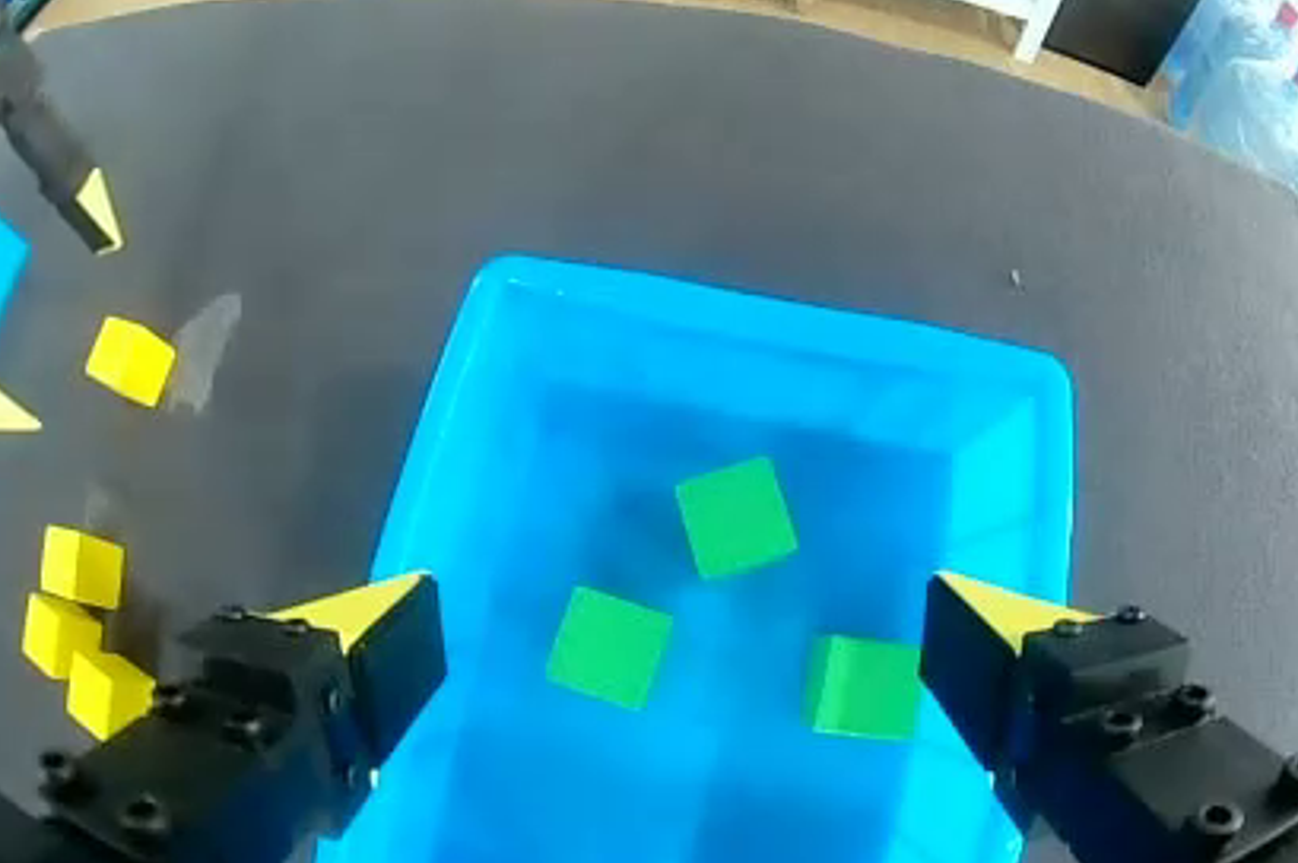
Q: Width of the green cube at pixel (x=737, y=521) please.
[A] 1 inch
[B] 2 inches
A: A
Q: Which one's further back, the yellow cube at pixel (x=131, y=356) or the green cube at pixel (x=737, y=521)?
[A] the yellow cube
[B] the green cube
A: A
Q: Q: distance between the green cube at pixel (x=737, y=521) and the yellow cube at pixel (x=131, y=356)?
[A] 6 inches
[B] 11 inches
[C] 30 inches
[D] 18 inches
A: B
